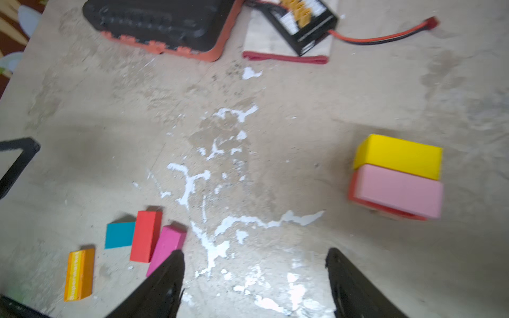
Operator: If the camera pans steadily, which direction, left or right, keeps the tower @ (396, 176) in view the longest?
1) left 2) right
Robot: 2
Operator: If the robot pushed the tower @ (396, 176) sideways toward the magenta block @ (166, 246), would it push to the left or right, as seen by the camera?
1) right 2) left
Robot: 2
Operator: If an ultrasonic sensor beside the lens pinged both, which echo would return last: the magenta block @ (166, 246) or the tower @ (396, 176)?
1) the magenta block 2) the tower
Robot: 1
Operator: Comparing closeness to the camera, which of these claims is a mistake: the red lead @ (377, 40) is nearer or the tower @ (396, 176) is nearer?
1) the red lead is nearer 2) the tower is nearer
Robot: 1
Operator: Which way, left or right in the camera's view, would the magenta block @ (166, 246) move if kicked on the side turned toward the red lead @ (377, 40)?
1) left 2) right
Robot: 1
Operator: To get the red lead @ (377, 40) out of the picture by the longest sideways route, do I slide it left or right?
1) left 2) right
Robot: 1
